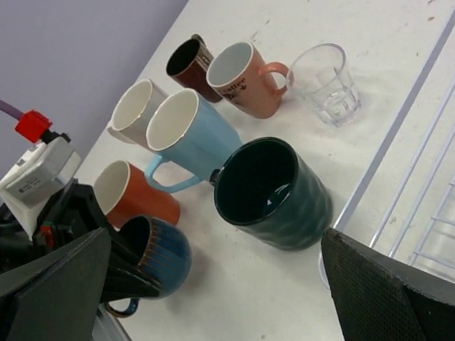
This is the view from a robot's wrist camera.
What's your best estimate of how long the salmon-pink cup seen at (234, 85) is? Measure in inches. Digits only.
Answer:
3.8
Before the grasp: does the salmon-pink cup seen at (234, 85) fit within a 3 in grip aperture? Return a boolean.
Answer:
True
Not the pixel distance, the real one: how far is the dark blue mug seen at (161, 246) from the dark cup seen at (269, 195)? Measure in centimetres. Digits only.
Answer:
12.8
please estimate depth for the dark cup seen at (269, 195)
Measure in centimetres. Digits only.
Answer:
39.3
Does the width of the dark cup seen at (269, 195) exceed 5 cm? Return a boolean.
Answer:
True
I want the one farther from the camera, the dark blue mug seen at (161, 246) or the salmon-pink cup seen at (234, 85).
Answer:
salmon-pink cup
